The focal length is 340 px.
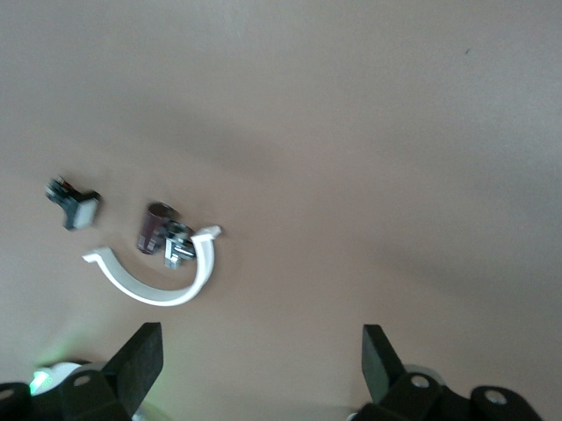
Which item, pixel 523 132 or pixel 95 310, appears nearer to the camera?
pixel 523 132

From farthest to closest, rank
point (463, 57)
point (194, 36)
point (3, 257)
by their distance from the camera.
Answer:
point (3, 257) > point (194, 36) > point (463, 57)

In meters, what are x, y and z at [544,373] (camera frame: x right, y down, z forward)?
(0.301, 0.183, 0.390)

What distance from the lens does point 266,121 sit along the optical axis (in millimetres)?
345

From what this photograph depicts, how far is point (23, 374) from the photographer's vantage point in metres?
0.626

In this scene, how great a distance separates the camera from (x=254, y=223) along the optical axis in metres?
0.395

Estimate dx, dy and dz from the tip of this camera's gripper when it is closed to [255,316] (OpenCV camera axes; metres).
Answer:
(-0.026, 0.073, 0.286)

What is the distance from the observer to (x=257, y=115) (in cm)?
34.5

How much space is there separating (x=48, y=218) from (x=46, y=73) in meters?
0.195

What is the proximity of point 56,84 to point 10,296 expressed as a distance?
0.377 m

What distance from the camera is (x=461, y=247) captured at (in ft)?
1.155

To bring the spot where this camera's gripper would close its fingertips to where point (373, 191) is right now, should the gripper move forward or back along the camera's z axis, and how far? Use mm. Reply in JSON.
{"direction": "forward", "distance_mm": 185}

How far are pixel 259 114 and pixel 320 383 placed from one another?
370mm

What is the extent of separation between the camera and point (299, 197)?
1.214 feet

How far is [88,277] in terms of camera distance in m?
0.493

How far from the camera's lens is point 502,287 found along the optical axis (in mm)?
359

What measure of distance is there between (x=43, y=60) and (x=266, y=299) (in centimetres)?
37.6

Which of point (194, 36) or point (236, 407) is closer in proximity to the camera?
point (194, 36)

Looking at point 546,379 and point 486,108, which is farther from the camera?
point 546,379

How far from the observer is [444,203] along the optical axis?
33.7cm

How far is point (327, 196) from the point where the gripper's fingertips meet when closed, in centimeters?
22.2

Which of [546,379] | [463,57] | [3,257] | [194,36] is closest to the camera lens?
[463,57]

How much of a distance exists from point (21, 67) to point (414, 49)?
422 mm

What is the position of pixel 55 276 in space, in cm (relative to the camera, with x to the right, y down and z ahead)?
(-34.3, 9.4, 50.8)

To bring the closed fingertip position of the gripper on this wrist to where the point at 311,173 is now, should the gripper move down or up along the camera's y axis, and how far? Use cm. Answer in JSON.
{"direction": "up", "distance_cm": 10.5}

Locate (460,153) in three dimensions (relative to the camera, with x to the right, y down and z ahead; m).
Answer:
(0.165, -0.056, 0.316)

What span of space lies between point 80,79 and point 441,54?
1.215 ft
